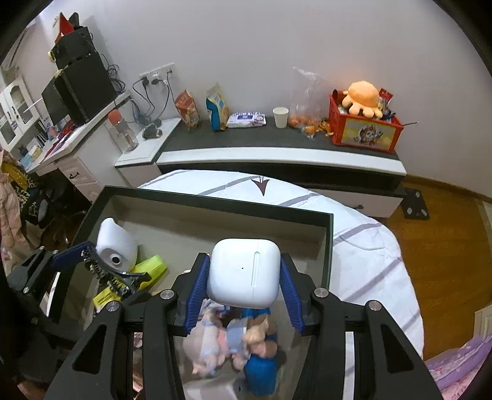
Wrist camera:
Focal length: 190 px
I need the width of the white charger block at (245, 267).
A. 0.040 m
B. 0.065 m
A. 0.040 m
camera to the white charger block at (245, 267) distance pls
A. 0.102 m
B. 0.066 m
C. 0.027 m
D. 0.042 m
A. 0.102 m
